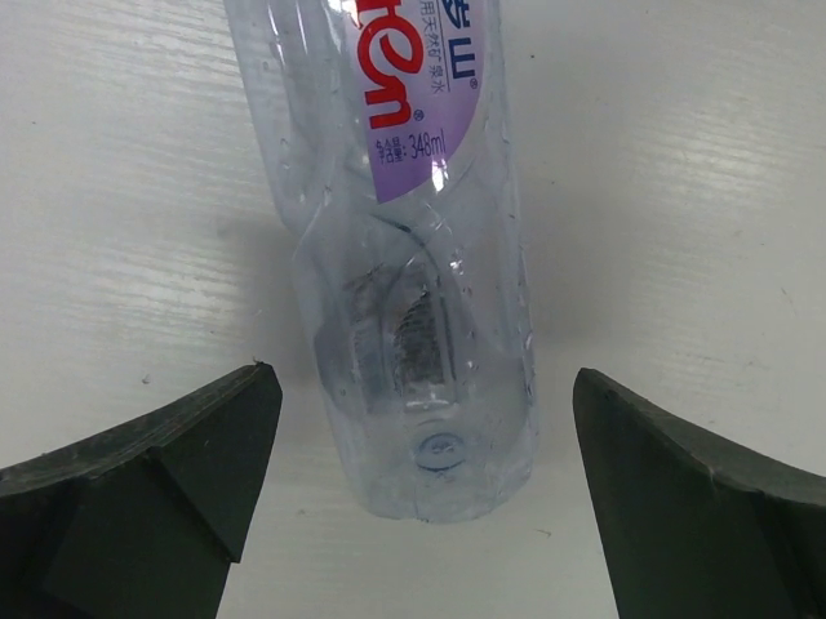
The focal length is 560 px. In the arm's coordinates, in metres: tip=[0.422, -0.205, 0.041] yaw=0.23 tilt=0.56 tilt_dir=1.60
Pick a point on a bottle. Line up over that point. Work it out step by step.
Bottle: pixel (374, 74)
Going straight down, the gripper lands at: (423, 377)
Gap right in the image ≈ -0.011 m
Gap up in the image ≈ 0.072 m
Image right, in the arm's axes = (cos(yaw), sin(yaw)) = (cos(0.23), sin(0.23)) = (0.974, 0.228)
Image up, in the arm's axes = (-sin(yaw), cos(yaw)) = (-0.228, 0.974)
Move = gap right · image right + gap up · image up = -0.011 · (0.974, 0.228) + 0.072 · (-0.228, 0.974) = (-0.027, 0.068) m
New position = tip + move = (0.422, -0.205) + (-0.027, 0.068) = (0.395, -0.137) m
Length of the move = √((-0.027)² + 0.068²) = 0.073 m
Lined up to begin with (within 0.02 m)? 0.073 ≥ 0.02, so no
